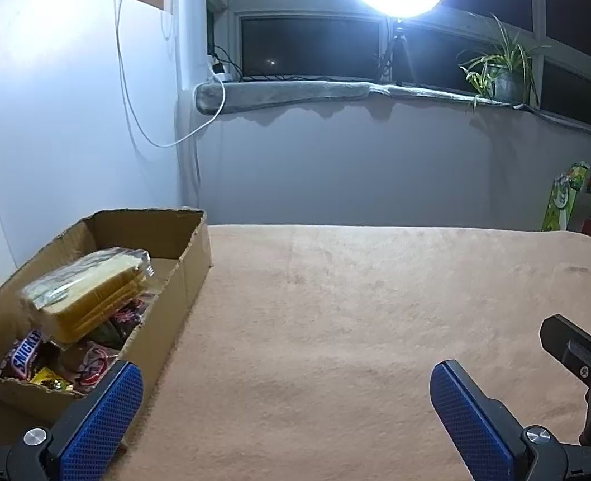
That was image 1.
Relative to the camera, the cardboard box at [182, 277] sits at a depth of 253 millimeters.
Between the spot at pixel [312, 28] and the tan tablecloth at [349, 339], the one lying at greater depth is the spot at pixel [312, 28].
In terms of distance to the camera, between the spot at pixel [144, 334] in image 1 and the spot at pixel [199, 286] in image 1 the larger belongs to the spot at pixel [199, 286] in image 1.
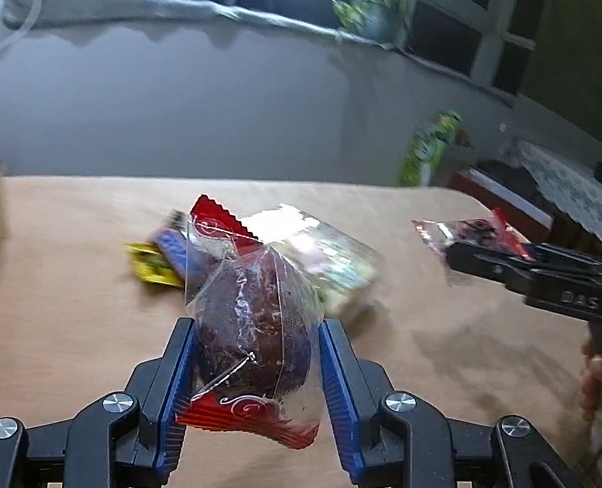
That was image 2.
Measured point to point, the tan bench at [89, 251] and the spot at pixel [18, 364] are 118 millimeters apart.
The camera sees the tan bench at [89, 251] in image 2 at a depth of 269 millimeters.
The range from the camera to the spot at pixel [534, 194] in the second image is 1164 millimeters.
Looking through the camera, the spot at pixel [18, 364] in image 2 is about 170 millimeters away.
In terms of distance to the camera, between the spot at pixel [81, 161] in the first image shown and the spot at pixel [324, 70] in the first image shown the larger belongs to the spot at pixel [324, 70] in the first image shown.
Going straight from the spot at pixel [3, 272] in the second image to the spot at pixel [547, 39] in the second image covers 1568 millimeters.
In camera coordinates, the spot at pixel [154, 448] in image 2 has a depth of 65 millimeters.
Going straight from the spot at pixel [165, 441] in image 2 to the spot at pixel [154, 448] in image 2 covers 3 millimeters.
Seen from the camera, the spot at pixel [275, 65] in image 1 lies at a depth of 1409 millimeters.
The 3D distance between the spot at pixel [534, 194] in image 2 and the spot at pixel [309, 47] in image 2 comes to 903 millimeters.
